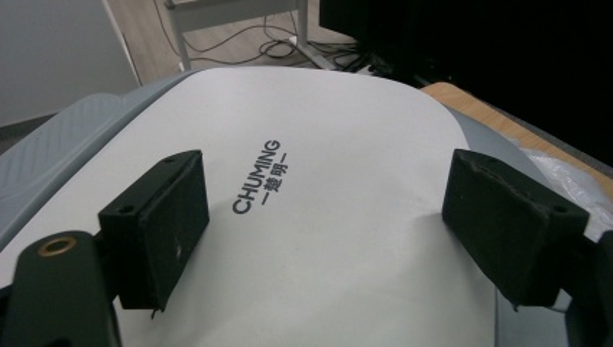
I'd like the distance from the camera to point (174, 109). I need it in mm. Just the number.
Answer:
144
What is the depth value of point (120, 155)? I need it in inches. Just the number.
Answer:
4.9
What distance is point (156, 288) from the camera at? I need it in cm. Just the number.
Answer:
6.4
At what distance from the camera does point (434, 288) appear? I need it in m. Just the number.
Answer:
0.091
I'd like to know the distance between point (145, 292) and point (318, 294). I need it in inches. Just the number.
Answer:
1.8
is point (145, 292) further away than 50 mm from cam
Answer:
Yes.
